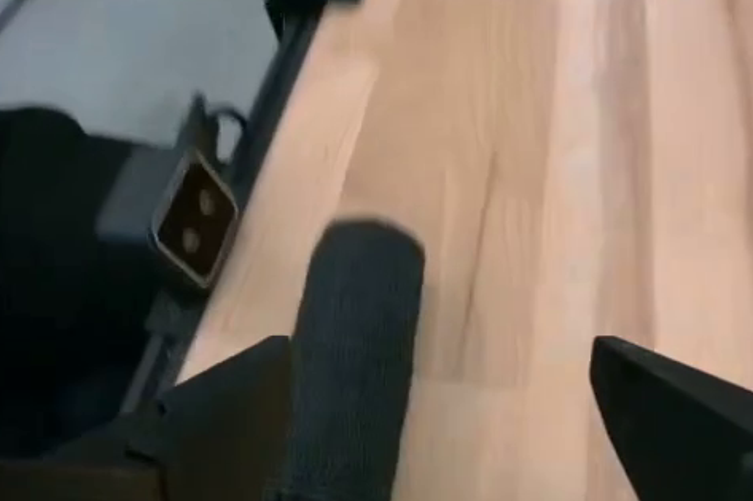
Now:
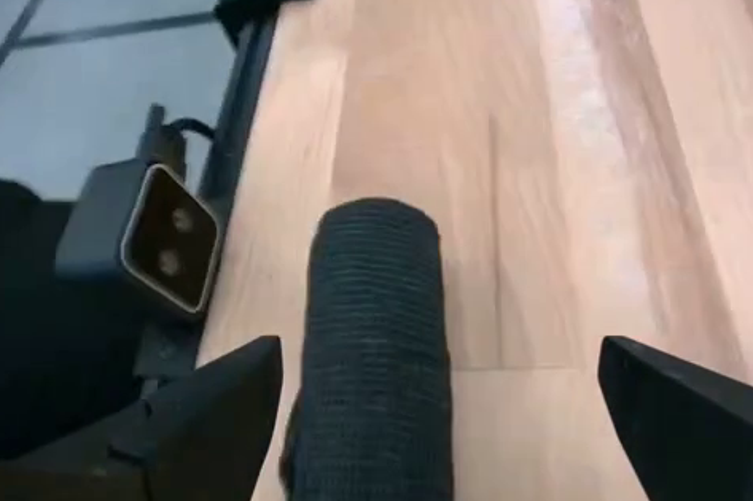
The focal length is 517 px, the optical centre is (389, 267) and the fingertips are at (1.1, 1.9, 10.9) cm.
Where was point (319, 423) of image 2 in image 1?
[295, 402]
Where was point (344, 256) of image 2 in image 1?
[339, 267]
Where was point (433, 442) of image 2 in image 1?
[385, 434]
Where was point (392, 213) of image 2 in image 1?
[386, 237]
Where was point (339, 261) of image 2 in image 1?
[334, 270]
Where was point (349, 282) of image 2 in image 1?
[339, 289]
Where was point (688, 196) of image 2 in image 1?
[647, 259]
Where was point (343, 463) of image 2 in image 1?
[308, 437]
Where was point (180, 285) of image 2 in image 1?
[196, 261]
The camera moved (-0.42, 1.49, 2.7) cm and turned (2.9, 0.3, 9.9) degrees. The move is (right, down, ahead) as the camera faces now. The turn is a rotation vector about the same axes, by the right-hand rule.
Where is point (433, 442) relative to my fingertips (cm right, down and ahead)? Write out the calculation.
In image 1: (385, 434)
Lens distortion: small, but the shift is too small to rely on once the turn is undone
Depth ~ 14.6 cm
Right of the camera = (x - centre x) * depth / focal length = (433 - 389) * 14.6 / 517 = 1.2 cm
Down from the camera = (y - centre y) * depth / focal length = (442 - 267) * 14.6 / 517 = 4.9 cm
Offset = (right, down, depth) - fingertips = (1.2, 4.9, 14.6) - (1.1, 1.9, 10.9) = (0.1, 3.0, 3.7) cm
Between the fingers? no
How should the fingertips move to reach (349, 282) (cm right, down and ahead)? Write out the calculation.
In image 1: (339, 289)
Lens distortion: small
With the camera's turn undone = (339, 289) rotated by (-2.9, -0.3, -9.9) degrees = (343, 324)
Disparity in y = 324 - 282 = 42 px
Pixels from centre = 324 - 267 = 57 px
Depth = (focal length * move down - pixels from centre * move ahead) / disparity = (517 * 1.49 - 57 * 2.7) / 42 = (770.33 - 153.9) / 42 = 616.43 / 42 = 14.7 cm
Right of the camera = (x - centre x) * depth / focal length = (349 - 389) * 14.7 / 517 = -1.1 cm
Down from the camera = (y - centre y) * depth / focal length = (282 - 267) * 14.7 / 517 = 0.4 cm
Offset = (right, down, depth) - fingertips = (-1.1, 0.4, 14.7) - (1.1, 1.9, 10.9) = (-2.2, -1.5, 3.8) cm
Between the fingers? no
